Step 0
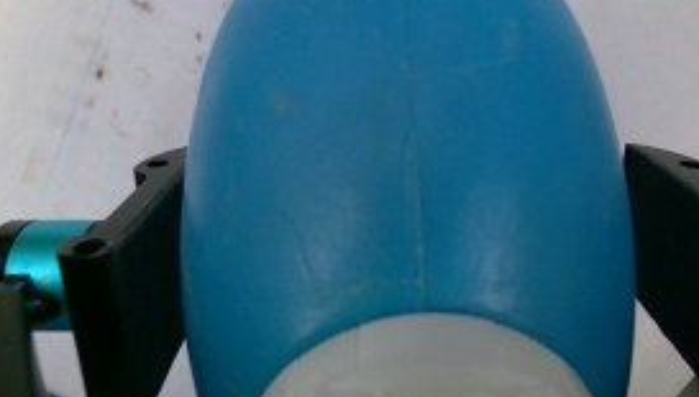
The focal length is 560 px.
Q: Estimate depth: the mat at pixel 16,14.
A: 8 inches.
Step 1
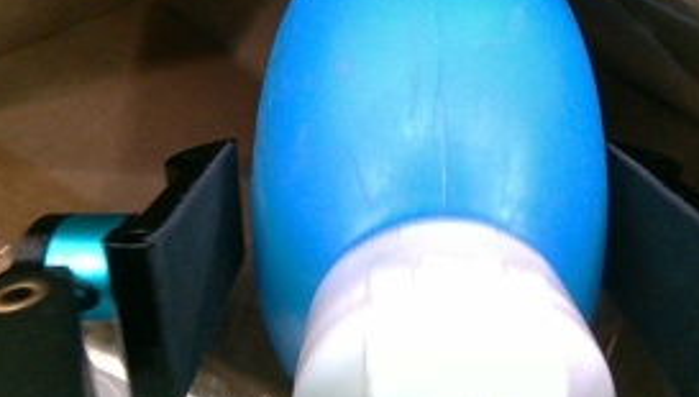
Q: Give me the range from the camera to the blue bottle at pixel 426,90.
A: 3 inches.
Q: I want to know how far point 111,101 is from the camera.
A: 6 inches.
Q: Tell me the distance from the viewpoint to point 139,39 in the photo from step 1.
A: 7 inches.
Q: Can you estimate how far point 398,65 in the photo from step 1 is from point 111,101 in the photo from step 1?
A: 4 inches.
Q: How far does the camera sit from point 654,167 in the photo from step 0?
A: 4 inches.
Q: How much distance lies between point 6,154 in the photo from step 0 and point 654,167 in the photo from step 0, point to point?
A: 9 inches.
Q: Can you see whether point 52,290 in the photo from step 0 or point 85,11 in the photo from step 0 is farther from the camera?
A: Point 85,11 in the photo from step 0.
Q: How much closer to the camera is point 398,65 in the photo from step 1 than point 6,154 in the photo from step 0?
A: 6 inches.
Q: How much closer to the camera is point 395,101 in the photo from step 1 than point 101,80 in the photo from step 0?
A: 6 inches.
